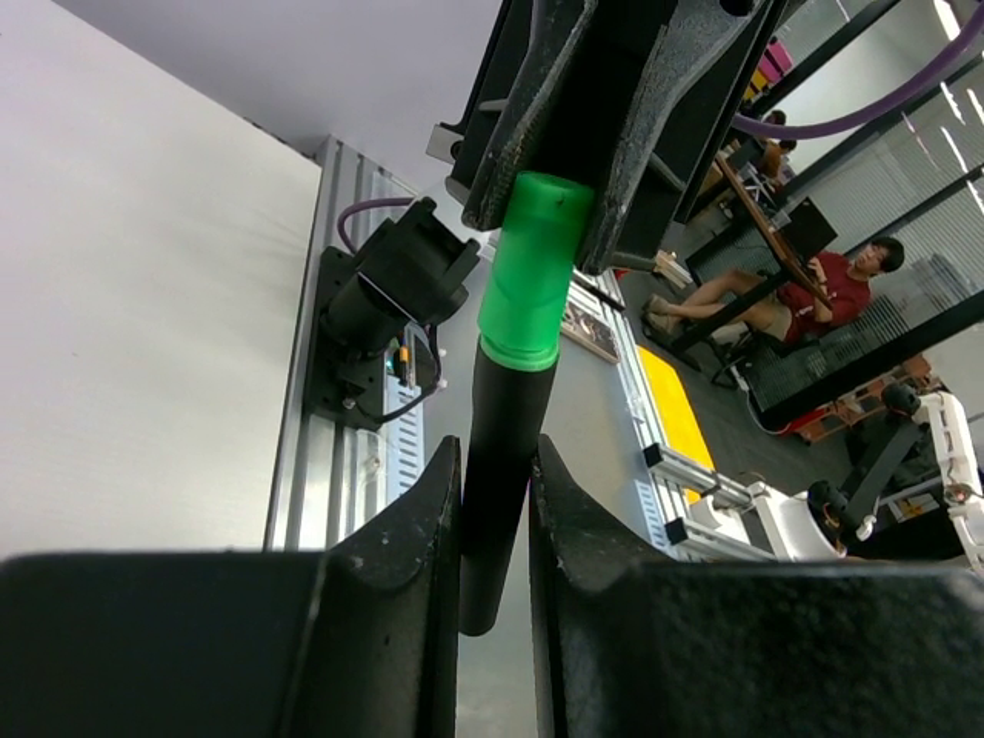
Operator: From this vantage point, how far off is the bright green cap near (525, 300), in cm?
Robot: 10.2 centimeters
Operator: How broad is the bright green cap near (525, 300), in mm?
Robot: 13 millimeters
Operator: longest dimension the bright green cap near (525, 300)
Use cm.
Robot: 3.3 centimeters
